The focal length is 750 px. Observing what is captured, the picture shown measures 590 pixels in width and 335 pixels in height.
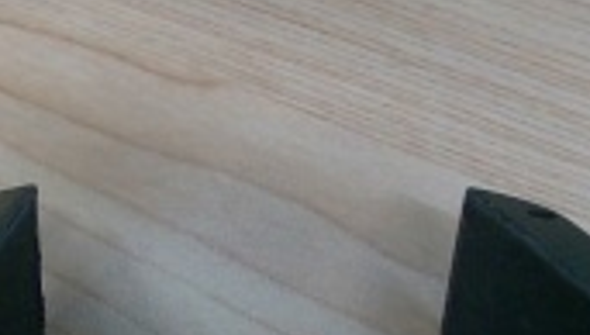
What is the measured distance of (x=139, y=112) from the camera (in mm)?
126

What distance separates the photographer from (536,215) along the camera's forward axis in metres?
0.09

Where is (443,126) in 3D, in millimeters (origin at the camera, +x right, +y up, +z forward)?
(24, 7, 132)

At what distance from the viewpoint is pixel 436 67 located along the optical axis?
0.457 feet

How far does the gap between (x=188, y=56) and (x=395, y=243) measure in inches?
1.92

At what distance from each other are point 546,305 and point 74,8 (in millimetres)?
98

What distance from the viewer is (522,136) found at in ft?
0.44

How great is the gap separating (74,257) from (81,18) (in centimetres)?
4.9

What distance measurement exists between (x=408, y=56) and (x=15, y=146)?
71mm

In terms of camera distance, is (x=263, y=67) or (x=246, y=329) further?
(x=263, y=67)

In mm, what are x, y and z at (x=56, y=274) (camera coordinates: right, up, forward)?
(-36, -16, 108)

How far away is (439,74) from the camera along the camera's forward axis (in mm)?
139

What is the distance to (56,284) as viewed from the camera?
0.350ft

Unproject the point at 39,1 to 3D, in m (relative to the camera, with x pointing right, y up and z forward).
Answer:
(-0.048, 0.031, 0.137)

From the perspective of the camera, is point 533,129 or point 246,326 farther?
point 533,129

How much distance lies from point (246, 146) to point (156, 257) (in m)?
0.03

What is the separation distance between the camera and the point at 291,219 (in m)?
0.12

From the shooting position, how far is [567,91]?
14.0 cm

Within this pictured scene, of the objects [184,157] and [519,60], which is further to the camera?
[519,60]

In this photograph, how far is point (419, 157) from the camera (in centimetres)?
12.8
